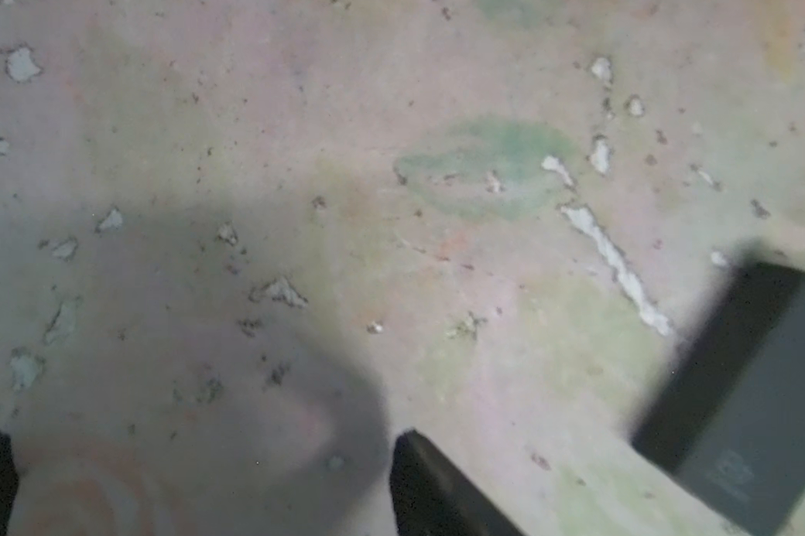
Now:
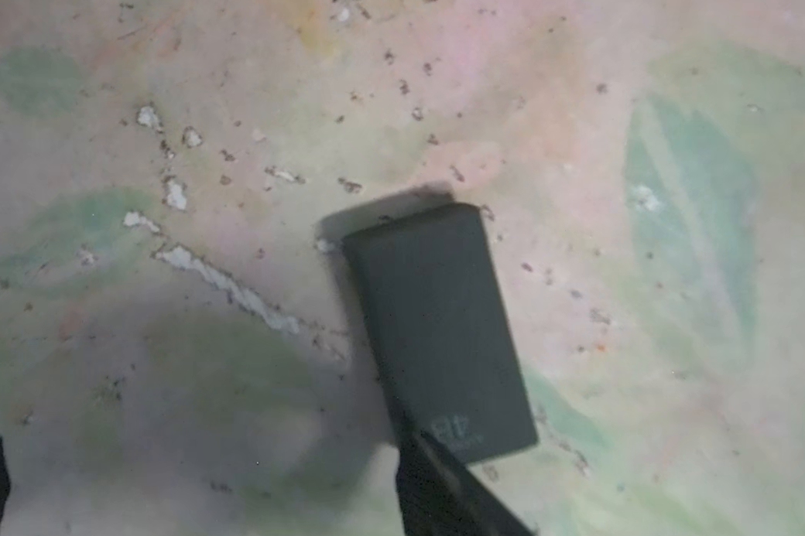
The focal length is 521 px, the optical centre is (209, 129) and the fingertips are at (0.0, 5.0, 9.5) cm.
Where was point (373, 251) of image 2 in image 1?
[798, 298]
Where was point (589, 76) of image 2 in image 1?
out of view
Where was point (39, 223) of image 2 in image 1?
[459, 131]
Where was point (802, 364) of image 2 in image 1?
out of view
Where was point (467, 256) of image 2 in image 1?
out of view
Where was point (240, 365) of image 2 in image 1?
[601, 346]
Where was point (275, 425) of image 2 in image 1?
[613, 416]
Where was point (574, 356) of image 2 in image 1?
out of view
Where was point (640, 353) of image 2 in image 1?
out of view
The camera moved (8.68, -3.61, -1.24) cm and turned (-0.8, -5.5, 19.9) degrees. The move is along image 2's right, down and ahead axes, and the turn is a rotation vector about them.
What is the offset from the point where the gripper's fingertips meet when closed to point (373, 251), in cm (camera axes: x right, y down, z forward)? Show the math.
In image 1: (798, 298)
Lens distortion: small
Corrected for the turn = (798, 298) rotated by (0.8, 5.5, -19.9) degrees = (950, 65)
Shift in x = 950 - 373 = 577 px
Pixels from centre = 950 - 209 = 741 px
Depth = (focal length · move right - pixels from centre · move ahead) / shift = (521 · 8.68 - 741 · (-1.24)) / 577 = (4522.28 - (-918.84)) / 577 = 5441.12 / 577 = 9.4 cm
Right of the camera = (x - centre x) · depth / focal length = (373 - 209) · 9.4 / 521 = 3.0 cm
Down from the camera = (y - centre y) · depth / focal length = (251 - 129) · 9.4 / 521 = 2.2 cm
From the fingertips = (right, down, depth) - fingertips = (3.0, 2.2, 9.4) - (0.0, 5.0, 9.5) = (3.0, -2.8, -0.1) cm
Would closing now pinch that exact spot? no
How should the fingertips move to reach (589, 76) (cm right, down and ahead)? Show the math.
In image 1: out of view, so can't triangulate
Depth by eye ≈ 10.1 cm
Right of the camera = (x - centre x) · depth / focal length = (589 - 209) · 10.1 / 521 = 7.4 cm
Down from the camera = (y - centre y) · depth / focal length = (76 - 129) · 10.1 / 521 = -1.0 cm
From the fingertips = (right, down, depth) - fingertips = (7.4, -1.0, 10.1) - (0.0, 5.0, 9.5) = (7.4, -6.0, 0.6) cm
Would closing now pinch that exact spot? no
